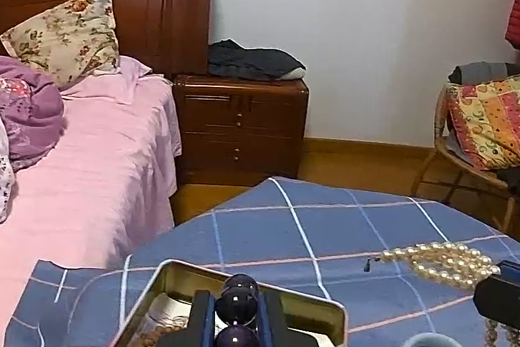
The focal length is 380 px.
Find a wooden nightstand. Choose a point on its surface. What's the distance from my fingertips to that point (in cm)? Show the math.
Where the fingertips would meet: pixel (231, 303), depth ≈ 13.1 cm
Wooden nightstand: pixel (240, 129), depth ≈ 152.5 cm
Ahead = object depth - fingertip depth = 152.5 - 13.1 = 139.4 cm
Right of the fingertips ≈ 3.5 cm
Down from the fingertips ≈ -33.3 cm
Total distance = sqrt(ahead^2 + right^2 + down^2) = sqrt(139.4^2 + 3.5^2 + (-33.3)^2) = 143.4 cm
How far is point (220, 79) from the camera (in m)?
1.489
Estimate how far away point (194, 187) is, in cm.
159.4
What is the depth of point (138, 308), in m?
0.252
